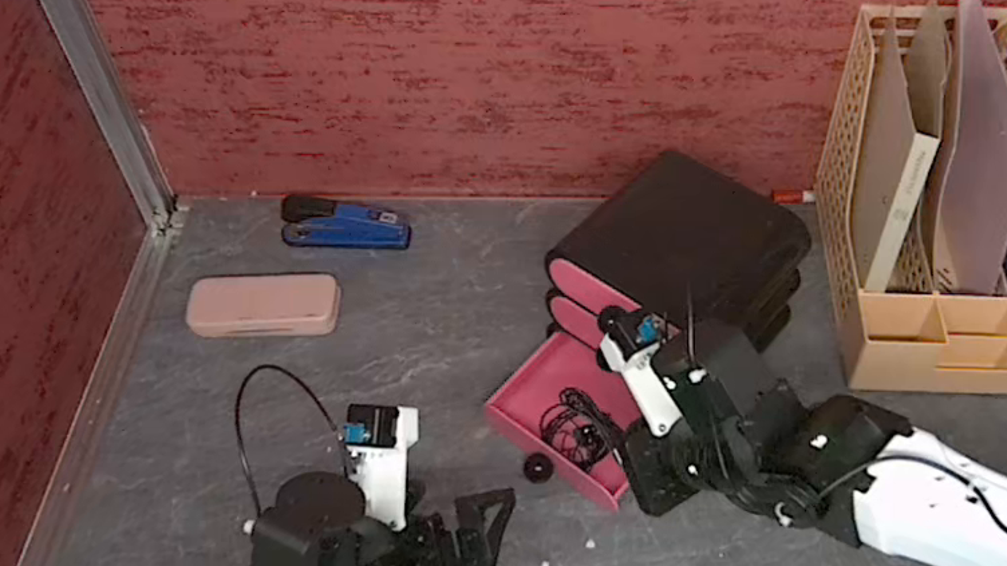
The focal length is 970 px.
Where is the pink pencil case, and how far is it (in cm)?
(220, 305), 110.8 cm
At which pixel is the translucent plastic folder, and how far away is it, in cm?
(988, 146), 101.3 cm
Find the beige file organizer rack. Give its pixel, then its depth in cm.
(984, 183), 103.3 cm
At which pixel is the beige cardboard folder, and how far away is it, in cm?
(896, 171), 91.2 cm
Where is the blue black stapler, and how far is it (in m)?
(310, 220), 1.187 m
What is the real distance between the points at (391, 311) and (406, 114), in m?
0.240
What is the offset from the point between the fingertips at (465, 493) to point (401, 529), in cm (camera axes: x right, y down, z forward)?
-3.6, 0.7, -9.7
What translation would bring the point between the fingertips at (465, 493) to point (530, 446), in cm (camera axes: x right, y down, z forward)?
4.7, -1.5, 15.7
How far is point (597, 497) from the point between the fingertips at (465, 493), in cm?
16.6
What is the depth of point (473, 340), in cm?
110.2
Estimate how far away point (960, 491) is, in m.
0.535
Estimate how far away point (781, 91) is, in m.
1.139
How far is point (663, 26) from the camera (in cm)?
106.4
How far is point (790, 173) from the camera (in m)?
1.237
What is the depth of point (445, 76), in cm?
112.2
